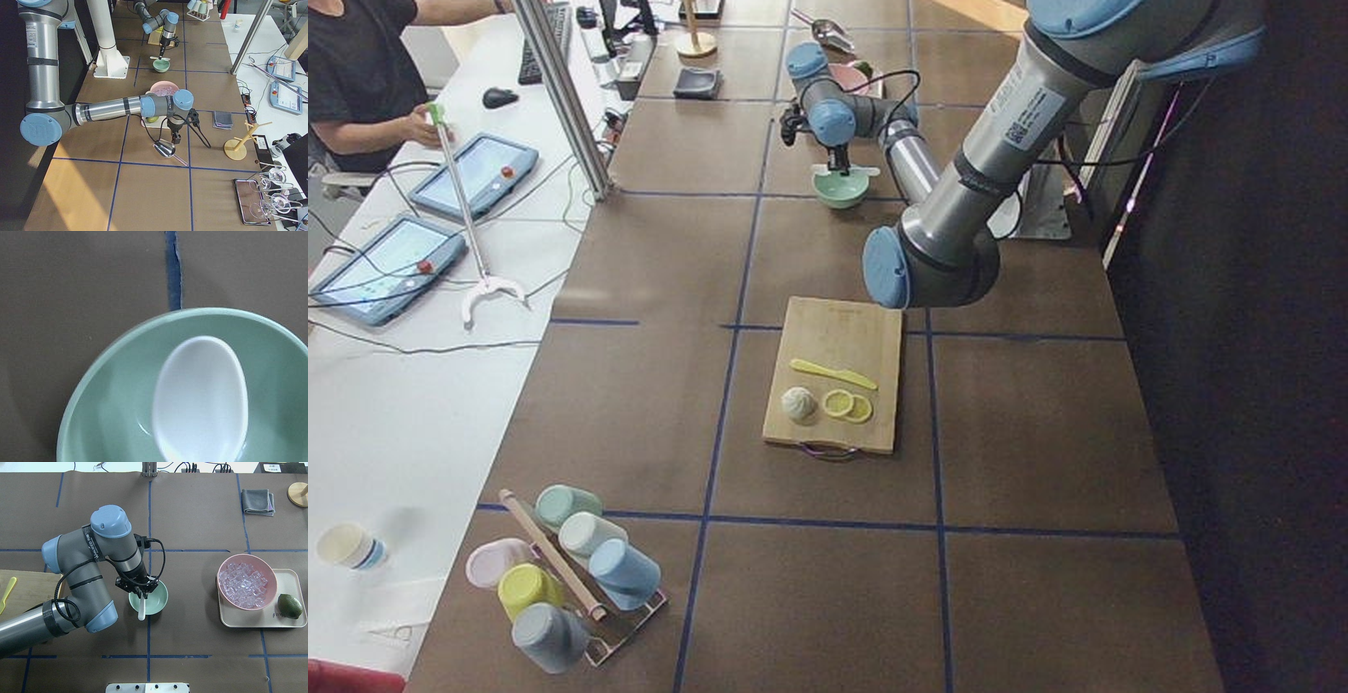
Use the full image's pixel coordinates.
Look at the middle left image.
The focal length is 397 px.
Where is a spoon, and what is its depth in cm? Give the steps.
Pixel: (198, 413)
Edge pixels: (152, 430), (247, 430)
Span in pixels = 247 − 152 = 95 px
Real span ≈ 3.4 cm
Depth = focal length × real span ÷ span in pixels = 397 × 3.4 ÷ 95 = 14.2 cm
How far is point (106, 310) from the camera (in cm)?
21.8
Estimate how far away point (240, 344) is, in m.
0.21
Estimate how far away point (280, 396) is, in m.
0.22
